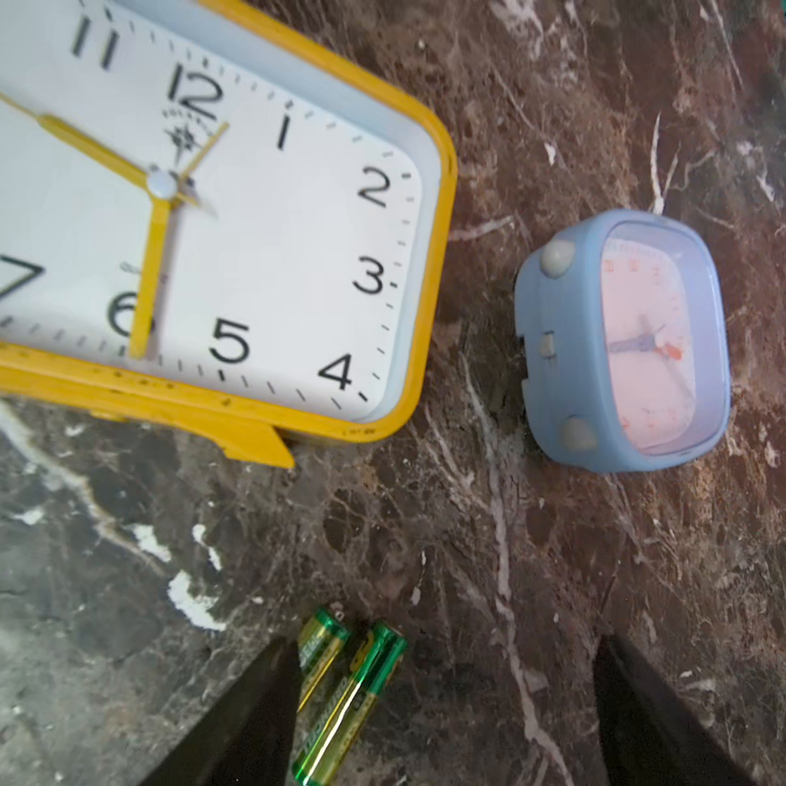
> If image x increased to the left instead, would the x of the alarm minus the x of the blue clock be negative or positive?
Positive
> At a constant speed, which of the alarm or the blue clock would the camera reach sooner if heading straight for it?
The alarm
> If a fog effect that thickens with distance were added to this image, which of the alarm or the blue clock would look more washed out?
The blue clock
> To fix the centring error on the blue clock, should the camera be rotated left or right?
Right
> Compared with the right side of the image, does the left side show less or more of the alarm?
More
